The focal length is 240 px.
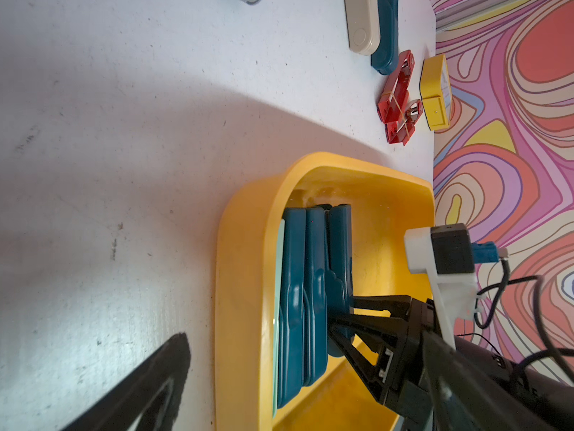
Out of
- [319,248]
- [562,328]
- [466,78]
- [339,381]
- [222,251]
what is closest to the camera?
[222,251]

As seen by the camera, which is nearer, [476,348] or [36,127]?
[36,127]

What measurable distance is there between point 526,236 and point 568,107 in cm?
28.9

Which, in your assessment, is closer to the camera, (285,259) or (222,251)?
(222,251)

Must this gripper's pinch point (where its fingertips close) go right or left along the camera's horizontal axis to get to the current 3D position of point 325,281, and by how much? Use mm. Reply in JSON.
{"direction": "right", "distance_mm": 30}

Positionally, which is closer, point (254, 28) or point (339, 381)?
point (254, 28)

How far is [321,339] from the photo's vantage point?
20.0 centimetres

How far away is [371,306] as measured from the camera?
0.240 meters

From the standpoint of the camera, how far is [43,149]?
0.109 m

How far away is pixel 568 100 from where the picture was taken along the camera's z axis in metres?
0.502

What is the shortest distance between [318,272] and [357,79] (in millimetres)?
244

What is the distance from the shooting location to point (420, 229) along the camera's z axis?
0.188m

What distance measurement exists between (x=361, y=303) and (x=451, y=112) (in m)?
0.599

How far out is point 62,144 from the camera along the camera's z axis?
11.3 centimetres

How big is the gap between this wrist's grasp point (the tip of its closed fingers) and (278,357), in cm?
8.9

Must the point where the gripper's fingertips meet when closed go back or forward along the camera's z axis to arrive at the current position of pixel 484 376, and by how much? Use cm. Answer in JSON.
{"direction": "back", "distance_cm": 2.8}

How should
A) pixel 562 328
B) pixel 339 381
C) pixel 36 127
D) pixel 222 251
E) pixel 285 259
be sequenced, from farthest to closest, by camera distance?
pixel 562 328, pixel 339 381, pixel 285 259, pixel 222 251, pixel 36 127

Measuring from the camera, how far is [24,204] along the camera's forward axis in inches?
4.18

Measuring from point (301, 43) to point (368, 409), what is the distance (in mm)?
353

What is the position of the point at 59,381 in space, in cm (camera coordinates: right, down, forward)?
(-10.2, 7.0, 11.6)

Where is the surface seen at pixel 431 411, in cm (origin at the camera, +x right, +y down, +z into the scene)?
(10.3, 13.0, 16.5)

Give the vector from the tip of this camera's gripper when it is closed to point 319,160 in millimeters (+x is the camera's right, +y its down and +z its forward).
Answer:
(12, -78, 37)

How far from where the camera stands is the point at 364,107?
324 mm

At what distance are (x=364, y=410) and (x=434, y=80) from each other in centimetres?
58.5

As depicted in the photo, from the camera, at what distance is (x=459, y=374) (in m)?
0.070

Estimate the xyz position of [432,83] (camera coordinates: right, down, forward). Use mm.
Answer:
(320, -272, 504)

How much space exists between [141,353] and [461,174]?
78.7 cm
